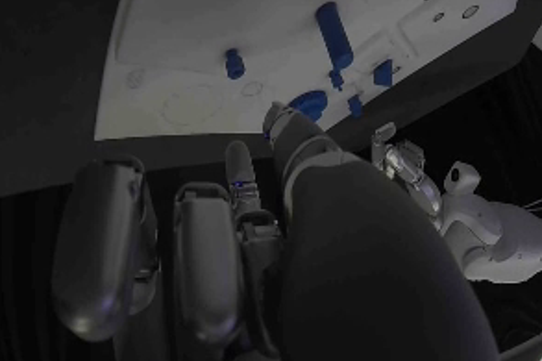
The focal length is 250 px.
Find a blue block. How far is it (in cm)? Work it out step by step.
Position in the image: (335, 37)
Edges: (323, 4), (345, 67)
Size in pixels = √((345 - 323)² + (67 - 4)²) = 67 px
Physical size ≈ 4.1 cm
Depth = focal length × physical size / size in pixels = 250 × 4.1 / 67 = 15.3 cm
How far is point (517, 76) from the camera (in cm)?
108.0
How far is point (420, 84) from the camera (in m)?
0.438
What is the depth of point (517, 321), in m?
0.970
